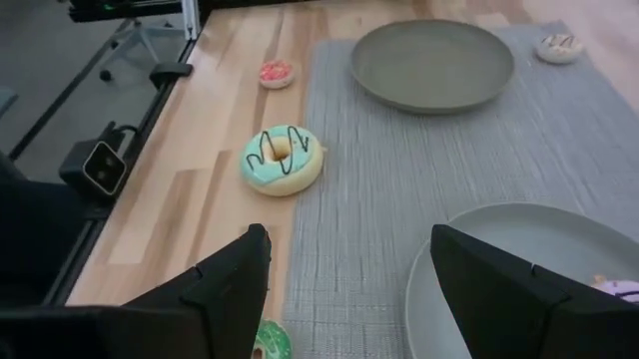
If the image is covered over from the bottom upward, is the pink iced donut @ (x=276, y=73) hidden before the mint-green donut @ (x=263, y=171)?
No
Were the plate @ (x=433, y=65) exchanged with an item placed at the very middle of the picture, in which direction, left or right, would the plate @ (x=433, y=65) be carried?
Left
Would the mint-green donut @ (x=263, y=171) have a smaller row number than the pink iced donut @ (x=276, y=73) in an image array where row 0 is the top?
No
